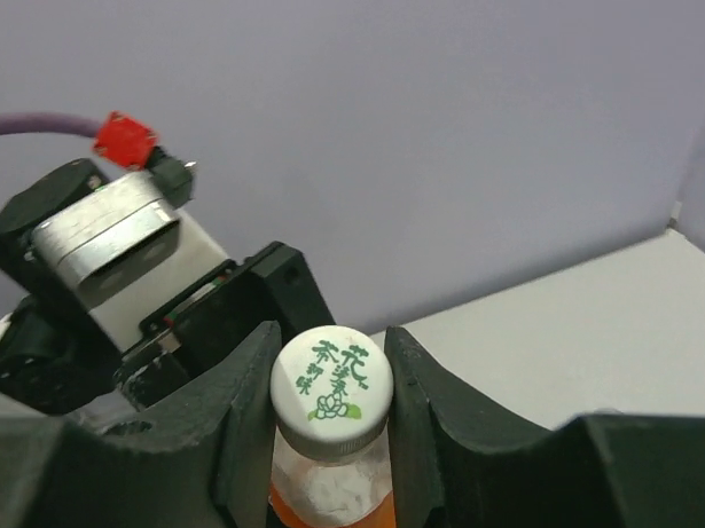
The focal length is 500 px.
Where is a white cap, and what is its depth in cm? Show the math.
Position in the image: (330, 371)
Edges: (331, 325), (331, 460)
Size in pixels = 460 − 325 = 135 px
True size ≈ 3.2 cm
Distance = focal length × true size ÷ size in pixels = 500 × 3.2 ÷ 135 = 11.9 cm
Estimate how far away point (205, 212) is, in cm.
60.5
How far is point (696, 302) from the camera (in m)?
0.731
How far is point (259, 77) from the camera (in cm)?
52.0
